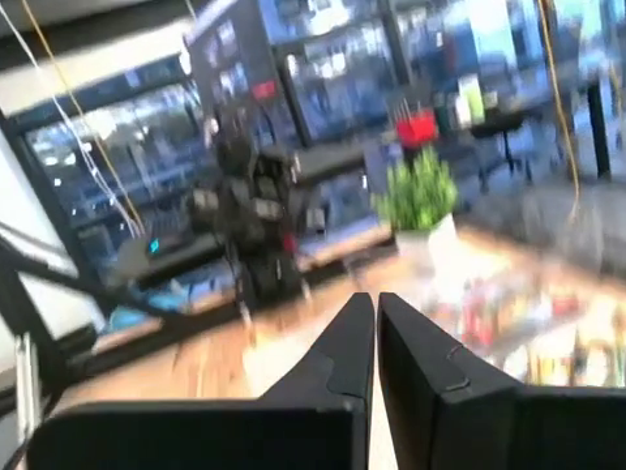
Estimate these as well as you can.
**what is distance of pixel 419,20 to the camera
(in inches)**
Roughly 121.2 inches.

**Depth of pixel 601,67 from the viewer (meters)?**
Roughly 3.075 meters from the viewpoint.

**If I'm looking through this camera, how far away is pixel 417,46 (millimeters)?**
Roughly 3105 millimeters from the viewpoint.

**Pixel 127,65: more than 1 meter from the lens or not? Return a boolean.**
true

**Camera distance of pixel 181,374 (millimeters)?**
Somewhere near 630 millimeters.

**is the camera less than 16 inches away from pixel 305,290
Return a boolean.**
false

